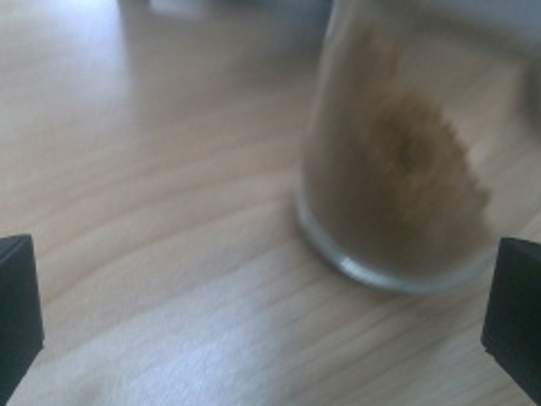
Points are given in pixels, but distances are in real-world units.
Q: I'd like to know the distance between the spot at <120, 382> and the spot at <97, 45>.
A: 16.1 cm
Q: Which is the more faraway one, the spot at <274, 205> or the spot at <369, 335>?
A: The spot at <274, 205>
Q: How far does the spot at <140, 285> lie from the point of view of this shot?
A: 14.6 cm
